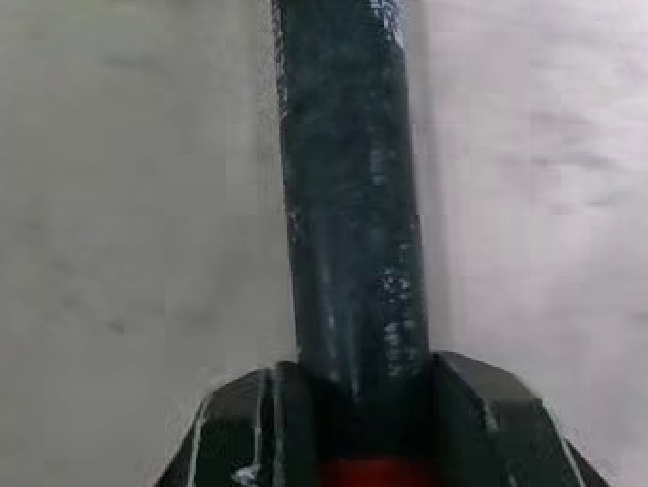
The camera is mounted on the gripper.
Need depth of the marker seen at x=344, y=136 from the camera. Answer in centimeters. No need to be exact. roughly 9 cm
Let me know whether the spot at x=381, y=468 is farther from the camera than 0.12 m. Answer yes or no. no
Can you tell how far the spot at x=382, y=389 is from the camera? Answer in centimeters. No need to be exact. roughly 9 cm
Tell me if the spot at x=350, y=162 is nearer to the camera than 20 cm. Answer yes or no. yes
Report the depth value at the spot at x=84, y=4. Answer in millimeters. roughly 112 mm
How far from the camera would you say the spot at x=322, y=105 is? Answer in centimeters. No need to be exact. roughly 9 cm
